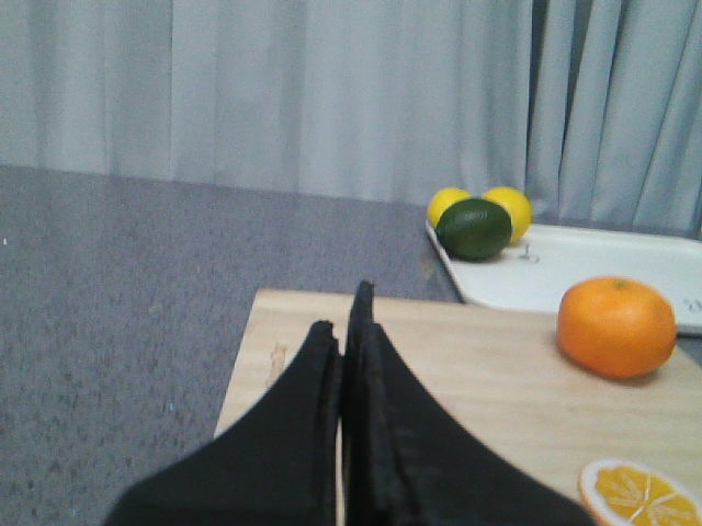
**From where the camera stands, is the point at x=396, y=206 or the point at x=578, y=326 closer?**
The point at x=578, y=326

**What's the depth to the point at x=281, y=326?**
15.0 inches

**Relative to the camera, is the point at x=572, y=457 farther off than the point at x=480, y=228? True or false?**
False

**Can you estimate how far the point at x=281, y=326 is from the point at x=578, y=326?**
8.0 inches

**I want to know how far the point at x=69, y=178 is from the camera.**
29.7 inches

